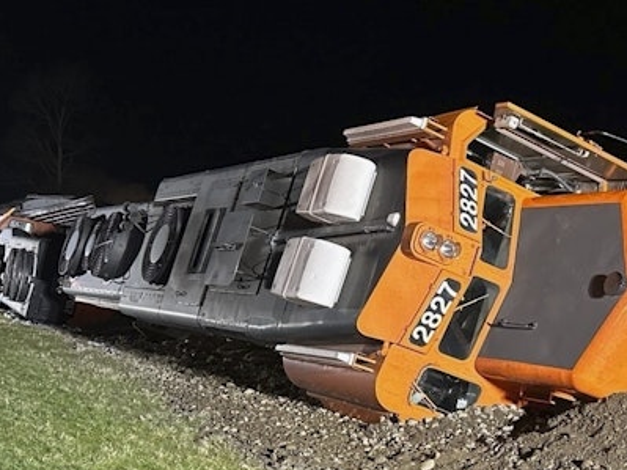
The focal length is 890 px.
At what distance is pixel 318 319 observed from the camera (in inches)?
295

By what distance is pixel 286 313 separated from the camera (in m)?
7.89

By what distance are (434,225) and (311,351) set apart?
157cm

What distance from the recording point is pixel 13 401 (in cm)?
757

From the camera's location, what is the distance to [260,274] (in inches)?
340

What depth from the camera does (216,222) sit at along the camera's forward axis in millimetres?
9786

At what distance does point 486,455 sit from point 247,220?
3.49 m

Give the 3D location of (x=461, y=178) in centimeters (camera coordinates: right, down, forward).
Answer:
(129, -49, 765)

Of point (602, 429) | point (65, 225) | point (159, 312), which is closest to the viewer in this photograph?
point (602, 429)

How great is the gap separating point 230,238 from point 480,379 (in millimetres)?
3075

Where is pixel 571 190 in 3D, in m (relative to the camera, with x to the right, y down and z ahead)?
(2.71, -0.46, 9.13)

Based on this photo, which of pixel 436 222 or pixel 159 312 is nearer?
pixel 436 222

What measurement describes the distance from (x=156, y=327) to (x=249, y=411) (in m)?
5.71

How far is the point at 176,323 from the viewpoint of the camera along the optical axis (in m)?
9.83

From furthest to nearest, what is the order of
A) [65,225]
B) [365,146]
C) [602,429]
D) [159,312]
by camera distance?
[65,225], [159,312], [365,146], [602,429]

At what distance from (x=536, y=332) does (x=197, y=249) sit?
416 centimetres

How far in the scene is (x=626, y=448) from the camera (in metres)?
6.60

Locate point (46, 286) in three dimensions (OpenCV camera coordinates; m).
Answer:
(-4.54, 0.89, 15.46)

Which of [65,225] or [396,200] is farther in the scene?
[65,225]

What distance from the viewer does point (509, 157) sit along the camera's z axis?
28.5 feet

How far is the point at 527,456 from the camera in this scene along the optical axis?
700 cm

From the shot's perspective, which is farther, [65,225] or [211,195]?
[65,225]

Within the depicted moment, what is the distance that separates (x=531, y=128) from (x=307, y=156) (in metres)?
2.21
